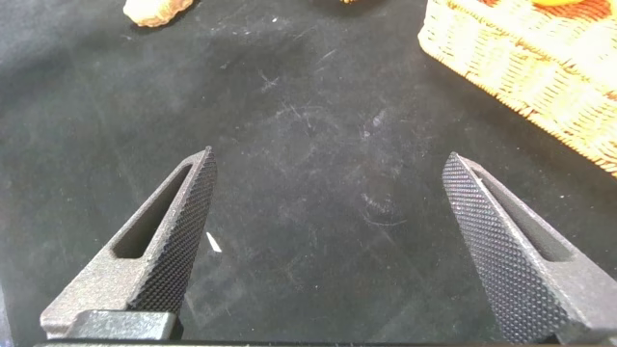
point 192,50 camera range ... 15 inches
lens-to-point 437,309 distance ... 8 inches
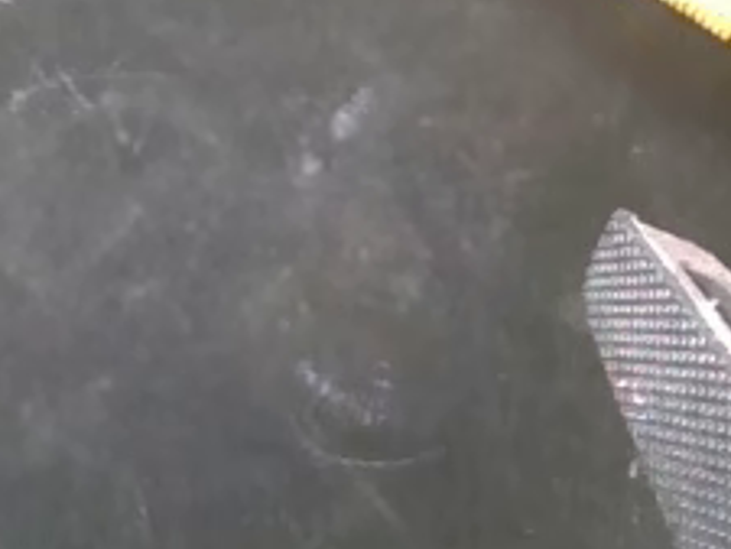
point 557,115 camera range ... 12 inches
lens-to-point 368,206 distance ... 11 inches
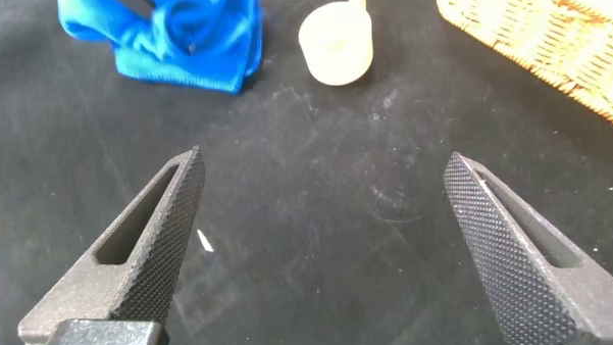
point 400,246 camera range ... 9 inches
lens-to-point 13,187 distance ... 13 inches
